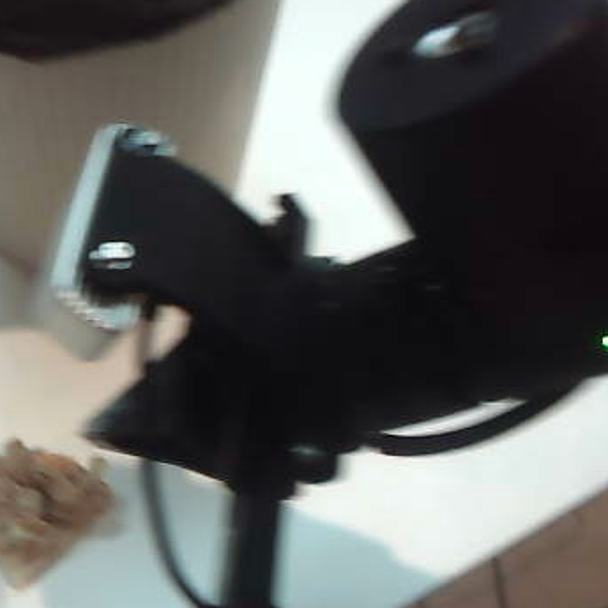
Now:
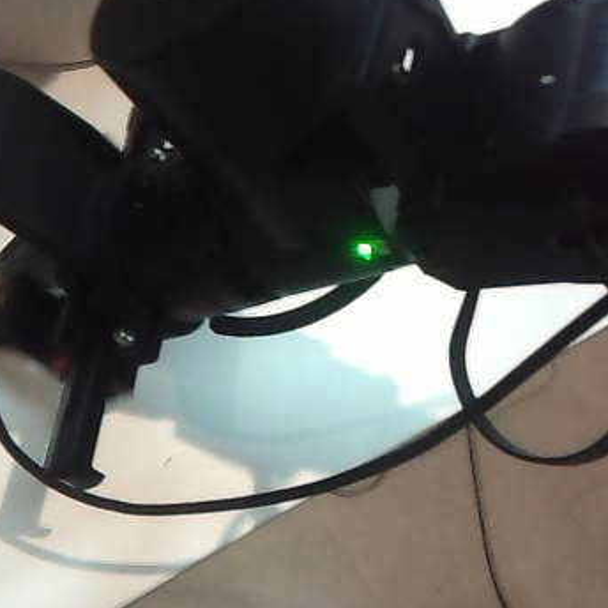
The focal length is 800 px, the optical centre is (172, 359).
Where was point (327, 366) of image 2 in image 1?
[341, 533]
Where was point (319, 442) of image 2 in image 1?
[336, 602]
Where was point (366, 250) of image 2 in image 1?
moved
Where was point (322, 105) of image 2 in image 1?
moved
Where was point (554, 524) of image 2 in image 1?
out of view
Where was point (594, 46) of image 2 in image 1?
moved
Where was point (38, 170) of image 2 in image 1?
moved
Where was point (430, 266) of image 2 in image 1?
moved
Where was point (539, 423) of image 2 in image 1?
[567, 573]
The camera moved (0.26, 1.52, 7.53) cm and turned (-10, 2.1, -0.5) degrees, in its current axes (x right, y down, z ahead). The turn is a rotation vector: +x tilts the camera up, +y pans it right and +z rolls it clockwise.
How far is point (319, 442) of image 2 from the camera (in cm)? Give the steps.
In image 1: (336, 602)
Lens distortion: small
Corrected for the turn = (336, 602) rotated by (10, -2.1, 0.5) degrees = (299, 456)
Disparity in x = 299 - 319 = -20 px
Pixels from centre = 299 - 172 = 127 px
Depth = (focal length · move right - pixels from centre · move ahead) / disparity = (800 · 0.26 - 127 · 7.53) / (-20) = (208 - 956.31) / (-20) = -748.31 / (-20) = 37.4 cm
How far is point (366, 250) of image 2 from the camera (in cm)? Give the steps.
In image 1: it moved, so can't triangulate
Depth by eye ≈ 22.1 cm
